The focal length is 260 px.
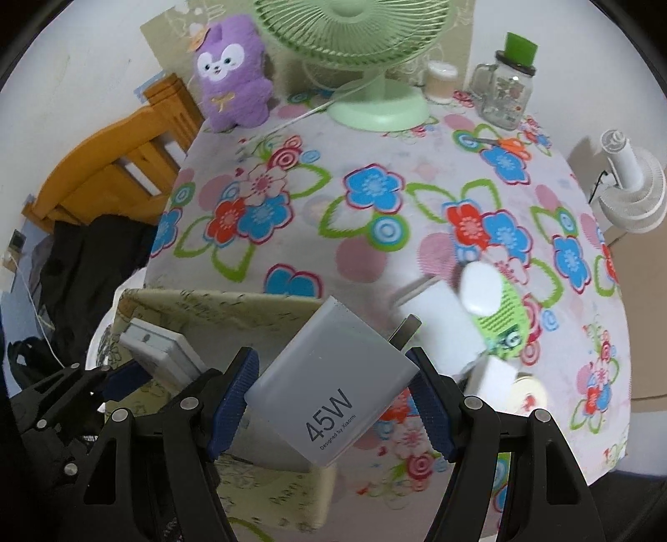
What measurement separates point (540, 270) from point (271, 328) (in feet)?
1.01

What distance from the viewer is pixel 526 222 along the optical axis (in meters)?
0.26

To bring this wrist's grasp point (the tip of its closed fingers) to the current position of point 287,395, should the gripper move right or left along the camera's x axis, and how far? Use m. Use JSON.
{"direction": "left", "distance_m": 0.018}

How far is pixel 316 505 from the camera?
0.11m

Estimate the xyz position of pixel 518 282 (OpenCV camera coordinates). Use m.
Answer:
(0.208, -0.004, 0.231)

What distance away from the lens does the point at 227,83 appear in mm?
292

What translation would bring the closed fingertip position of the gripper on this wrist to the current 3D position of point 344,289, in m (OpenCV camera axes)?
(0.012, -0.032, 0.127)

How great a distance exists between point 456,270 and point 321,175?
0.20 meters

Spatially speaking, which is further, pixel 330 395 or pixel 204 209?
pixel 204 209

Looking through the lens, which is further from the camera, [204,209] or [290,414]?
[204,209]

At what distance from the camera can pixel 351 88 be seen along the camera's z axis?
1.133 feet

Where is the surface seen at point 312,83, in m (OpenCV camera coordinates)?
(-0.038, -0.399, 0.390)

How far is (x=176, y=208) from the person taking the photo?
334mm

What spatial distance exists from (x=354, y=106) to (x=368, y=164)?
0.13 meters

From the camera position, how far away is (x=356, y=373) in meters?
0.09

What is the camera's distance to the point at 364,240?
0.27 m

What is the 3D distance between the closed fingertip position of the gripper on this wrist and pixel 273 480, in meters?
0.12

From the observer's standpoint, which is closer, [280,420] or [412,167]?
[280,420]

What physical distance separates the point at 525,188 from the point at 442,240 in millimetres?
182

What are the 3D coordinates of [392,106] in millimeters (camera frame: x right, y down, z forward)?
(96, -284, 327)

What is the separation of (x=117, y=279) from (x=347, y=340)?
759mm

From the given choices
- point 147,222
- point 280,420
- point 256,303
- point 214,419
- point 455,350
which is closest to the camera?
point 214,419

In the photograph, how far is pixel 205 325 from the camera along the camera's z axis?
23.7 centimetres

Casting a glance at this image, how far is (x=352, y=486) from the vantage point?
0.19m

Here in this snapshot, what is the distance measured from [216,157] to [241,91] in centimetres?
12.2

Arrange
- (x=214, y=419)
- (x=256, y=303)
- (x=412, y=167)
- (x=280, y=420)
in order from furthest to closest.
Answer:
(x=412, y=167) > (x=256, y=303) > (x=280, y=420) > (x=214, y=419)

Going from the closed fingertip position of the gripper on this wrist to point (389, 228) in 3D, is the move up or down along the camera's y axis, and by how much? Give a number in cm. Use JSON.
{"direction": "up", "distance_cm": 9.9}
